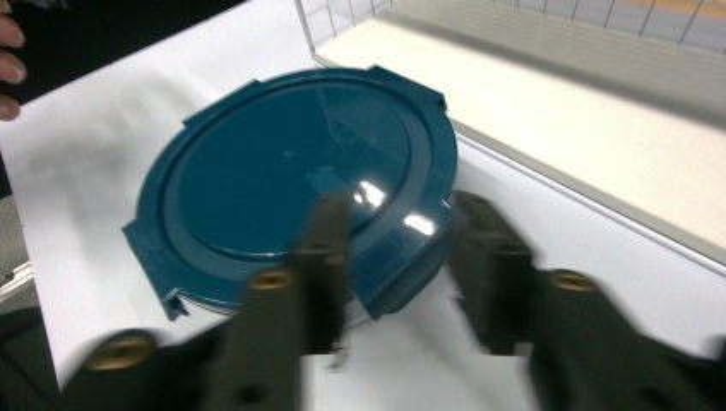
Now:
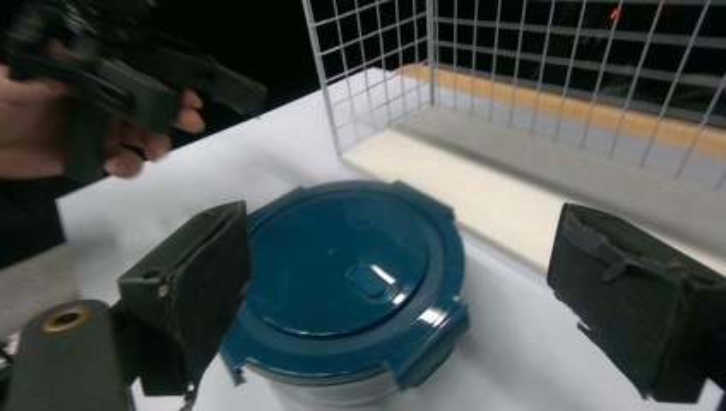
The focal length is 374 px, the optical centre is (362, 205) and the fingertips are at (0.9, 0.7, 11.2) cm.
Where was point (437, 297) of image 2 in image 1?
[419, 204]
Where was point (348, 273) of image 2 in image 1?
[307, 179]
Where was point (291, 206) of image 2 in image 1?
[242, 104]
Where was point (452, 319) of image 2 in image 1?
[438, 231]
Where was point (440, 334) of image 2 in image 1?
[422, 250]
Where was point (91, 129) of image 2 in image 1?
out of view
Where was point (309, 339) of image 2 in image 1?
[255, 262]
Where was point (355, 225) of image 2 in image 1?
[319, 122]
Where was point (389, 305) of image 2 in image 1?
[358, 216]
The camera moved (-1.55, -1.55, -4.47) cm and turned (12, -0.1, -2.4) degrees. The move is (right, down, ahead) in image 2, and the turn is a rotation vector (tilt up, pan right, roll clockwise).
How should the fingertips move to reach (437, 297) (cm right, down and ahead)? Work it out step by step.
In image 1: (419, 204)
Lens distortion: small
With the camera's turn undone = (419, 204) rotated by (-12, 0.1, 2.4) degrees = (419, 286)
Disparity in x = 419 - 437 = -18 px
Pixels from centre = 419 - 362 = 57 px
Depth = (focal length * move right - pixels from centre * move ahead) / disparity = (374 * (-1.55) - 57 * (-4.47)) / (-18) = (-579.7 - (-254.79)) / (-18) = -324.91 / (-18) = 18.1 cm
Right of the camera = (x - centre x) * depth / focal length = (437 - 362) * 18.1 / 374 = 3.6 cm
Down from the camera = (y - centre y) * depth / focal length = (297 - 205) * 18.1 / 374 = 4.5 cm
From the fingertips = (right, down, depth) - fingertips = (3.6, 4.5, 18.1) - (0.9, 0.7, 11.2) = (2.7, 3.8, 6.9) cm
Would closing now pinch that exact spot? no
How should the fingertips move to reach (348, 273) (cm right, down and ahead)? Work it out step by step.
In image 1: (307, 179)
Lens distortion: small
With the camera's turn undone = (307, 179) rotated by (-12, 0.1, 2.4) degrees = (307, 255)
Disparity in x = 307 - 348 = -41 px
Pixels from centre = 307 - 362 = -55 px
Depth = (focal length * move right - pixels from centre * move ahead) / disparity = (374 * (-1.55) - (-55) * (-4.47)) / (-41) = (-579.7 - 245.85) / (-41) = -825.55 / (-41) = 20.1 cm
Right of the camera = (x - centre x) * depth / focal length = (348 - 362) * 20.1 / 374 = -0.8 cm
Down from the camera = (y - centre y) * depth / focal length = (273 - 205) * 20.1 / 374 = 3.7 cm
From the fingertips = (right, down, depth) - fingertips = (-0.8, 3.7, 20.1) - (0.9, 0.7, 11.2) = (-1.7, 3.0, 8.9) cm
Would closing now pinch that exact spot? no
